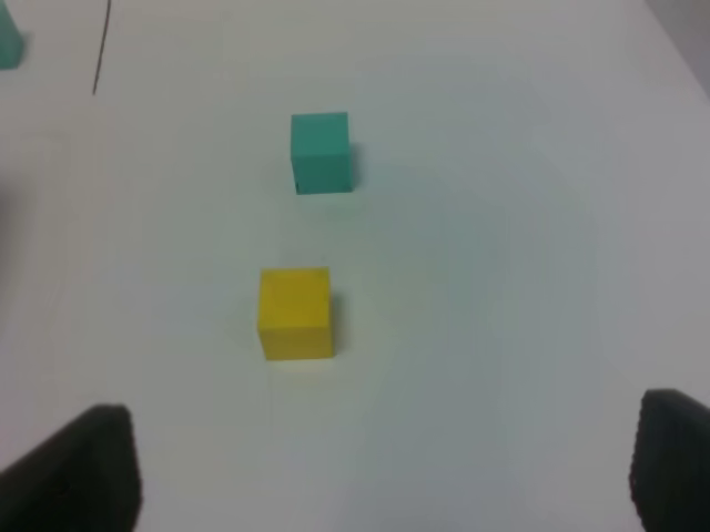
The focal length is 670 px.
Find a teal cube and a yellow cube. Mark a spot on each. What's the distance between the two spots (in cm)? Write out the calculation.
Teal cube: at (322, 163), depth ~ 43.8 cm
Yellow cube: at (294, 296), depth ~ 36.9 cm
Difference across the image ~ 8.4 cm
Depth difference = 43.8 - 36.9 = 6.9 cm
Straight-line distance = sqrt(difference across the image**2 + depth difference**2) = sqrt(8.4**2 + 6.9**2) = 10.9 cm
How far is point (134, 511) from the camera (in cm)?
11.8
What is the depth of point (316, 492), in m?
0.344
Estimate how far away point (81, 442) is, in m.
0.101
